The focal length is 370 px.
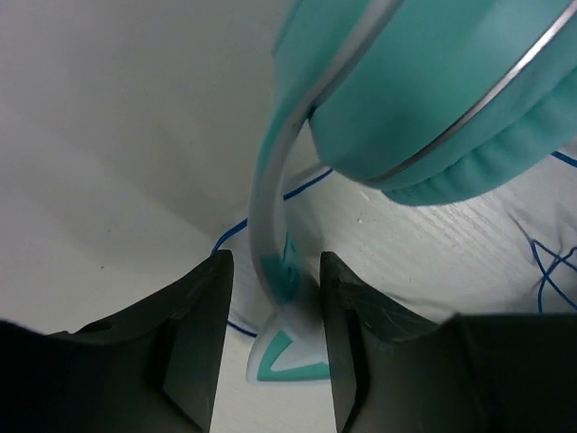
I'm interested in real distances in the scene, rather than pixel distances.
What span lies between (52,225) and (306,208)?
0.11m

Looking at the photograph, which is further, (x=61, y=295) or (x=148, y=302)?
(x=61, y=295)

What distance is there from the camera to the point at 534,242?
152mm

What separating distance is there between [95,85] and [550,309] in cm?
21.1

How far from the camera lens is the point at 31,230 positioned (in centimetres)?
15.9

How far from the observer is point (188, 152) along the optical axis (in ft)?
0.47

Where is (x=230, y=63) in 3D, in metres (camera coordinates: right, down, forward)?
(-0.020, -0.053, 0.128)

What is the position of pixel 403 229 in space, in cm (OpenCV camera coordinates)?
(4.7, 0.5, 15.2)

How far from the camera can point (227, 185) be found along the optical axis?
0.15 m

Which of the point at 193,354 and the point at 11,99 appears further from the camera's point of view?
the point at 11,99

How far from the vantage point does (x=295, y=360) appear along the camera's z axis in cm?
18.0

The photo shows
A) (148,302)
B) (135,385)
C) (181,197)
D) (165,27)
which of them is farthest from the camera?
(181,197)

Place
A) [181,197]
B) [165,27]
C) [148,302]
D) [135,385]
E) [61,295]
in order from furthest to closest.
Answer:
[61,295] → [181,197] → [165,27] → [148,302] → [135,385]

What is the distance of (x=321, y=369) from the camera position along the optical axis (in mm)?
183

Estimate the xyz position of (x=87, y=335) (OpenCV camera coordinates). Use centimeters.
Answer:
(-3.7, 2.2, 6.8)

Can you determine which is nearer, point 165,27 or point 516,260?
point 165,27

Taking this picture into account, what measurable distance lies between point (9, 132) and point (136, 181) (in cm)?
5.1

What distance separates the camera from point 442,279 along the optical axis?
161 mm

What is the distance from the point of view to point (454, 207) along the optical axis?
0.15 m

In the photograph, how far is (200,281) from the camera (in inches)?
4.35

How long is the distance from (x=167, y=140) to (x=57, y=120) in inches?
1.66

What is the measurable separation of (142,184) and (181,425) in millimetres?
93

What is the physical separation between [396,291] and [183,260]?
0.10m
